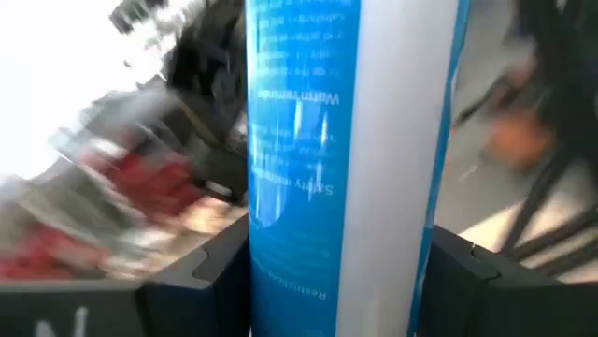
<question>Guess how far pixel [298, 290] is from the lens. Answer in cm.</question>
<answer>7.0 cm</answer>
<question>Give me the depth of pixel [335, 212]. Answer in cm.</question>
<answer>6.4 cm</answer>
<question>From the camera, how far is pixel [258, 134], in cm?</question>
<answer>7.1 cm</answer>
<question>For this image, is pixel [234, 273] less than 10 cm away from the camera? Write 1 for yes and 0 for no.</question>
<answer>1</answer>
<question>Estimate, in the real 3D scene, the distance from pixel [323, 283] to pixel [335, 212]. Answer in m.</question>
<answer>0.017 m</answer>
